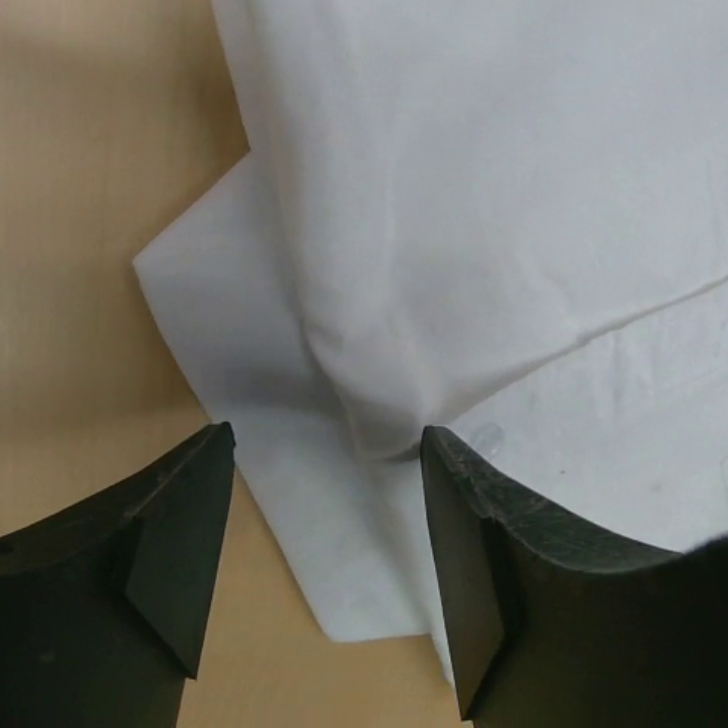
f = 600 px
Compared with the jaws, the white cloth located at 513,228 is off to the right.
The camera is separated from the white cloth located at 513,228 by 15.5 centimeters.
